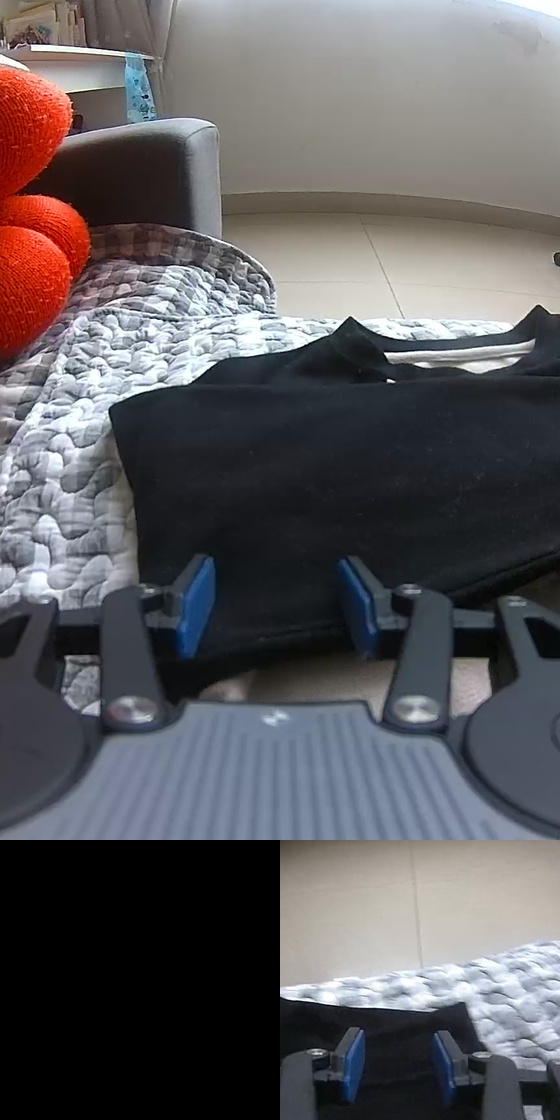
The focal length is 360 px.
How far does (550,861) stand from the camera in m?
1.285

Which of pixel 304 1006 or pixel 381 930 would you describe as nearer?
pixel 304 1006

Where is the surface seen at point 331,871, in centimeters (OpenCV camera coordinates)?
(-35.2, -43.1, 137.4)

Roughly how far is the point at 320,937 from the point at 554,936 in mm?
678

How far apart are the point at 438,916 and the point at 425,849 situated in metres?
0.509

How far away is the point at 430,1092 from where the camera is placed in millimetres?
185

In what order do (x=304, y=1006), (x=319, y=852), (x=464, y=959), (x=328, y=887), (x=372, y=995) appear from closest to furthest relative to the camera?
(x=304, y=1006) → (x=372, y=995) → (x=464, y=959) → (x=328, y=887) → (x=319, y=852)

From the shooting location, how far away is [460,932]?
1.004m

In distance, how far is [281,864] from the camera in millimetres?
1488

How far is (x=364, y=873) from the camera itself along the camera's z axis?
52.25 inches

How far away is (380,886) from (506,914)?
45.9 cm

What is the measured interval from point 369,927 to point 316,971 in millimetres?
222

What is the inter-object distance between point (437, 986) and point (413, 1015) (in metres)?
0.047

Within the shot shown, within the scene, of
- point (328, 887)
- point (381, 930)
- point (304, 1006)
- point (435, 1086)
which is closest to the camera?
point (435, 1086)

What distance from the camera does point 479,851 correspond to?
138.7 cm

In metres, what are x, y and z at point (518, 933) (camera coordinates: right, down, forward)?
(0.277, -0.126, 0.980)

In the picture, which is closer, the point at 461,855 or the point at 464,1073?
the point at 464,1073

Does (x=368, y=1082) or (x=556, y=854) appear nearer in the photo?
(x=368, y=1082)

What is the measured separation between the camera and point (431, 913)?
3.553 feet

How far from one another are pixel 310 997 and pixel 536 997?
0.572 feet

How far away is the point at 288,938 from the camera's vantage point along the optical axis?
106.4 centimetres

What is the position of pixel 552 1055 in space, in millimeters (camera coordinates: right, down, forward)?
(81, 47, 210)

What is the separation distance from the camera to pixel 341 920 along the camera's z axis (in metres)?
1.107
